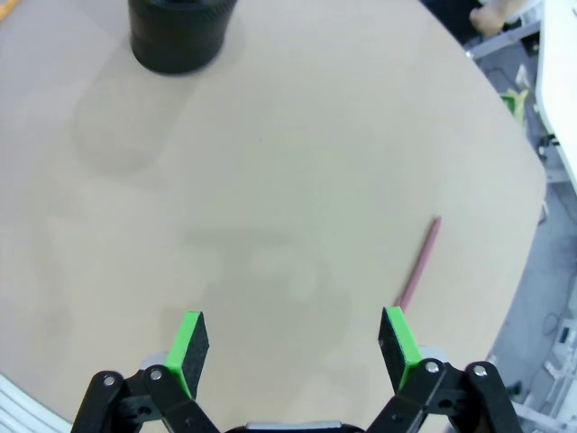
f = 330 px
Q: Determine whether the reddish-brown pen at pixel column 418, row 263 or the surface at column 241, row 242 is closer to the camera.
A: The surface at column 241, row 242
Q: distance from camera to the surface at column 278, row 386?
A: 0.272 metres
Q: Which is closer: the surface at column 369, row 363, the surface at column 108, row 331?
A: The surface at column 108, row 331
Q: Is the surface at column 105, row 18 nearer the camera than the surface at column 413, row 38 is? Return a boolean.
A: True
Q: what depth is the surface at column 143, row 242 at
A: 0.235 metres
